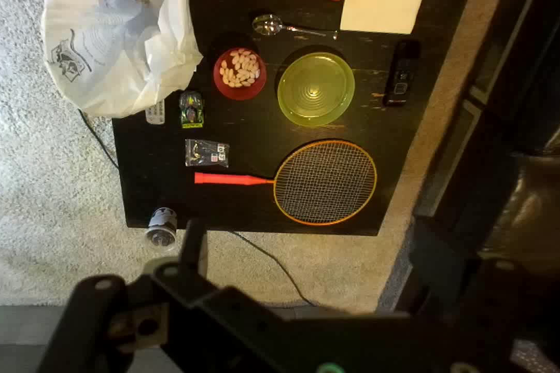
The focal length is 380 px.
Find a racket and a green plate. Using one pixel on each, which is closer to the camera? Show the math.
Racket: at (325, 183), depth ≈ 109.1 cm
Green plate: at (316, 88), depth ≈ 92.7 cm
Compare the depths: 92.7 < 109.1
Closer to the camera: green plate
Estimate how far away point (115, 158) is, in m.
1.105
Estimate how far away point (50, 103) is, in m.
1.041
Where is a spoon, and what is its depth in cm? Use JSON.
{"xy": [268, 24], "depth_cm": 84.0}
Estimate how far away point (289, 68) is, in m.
0.898
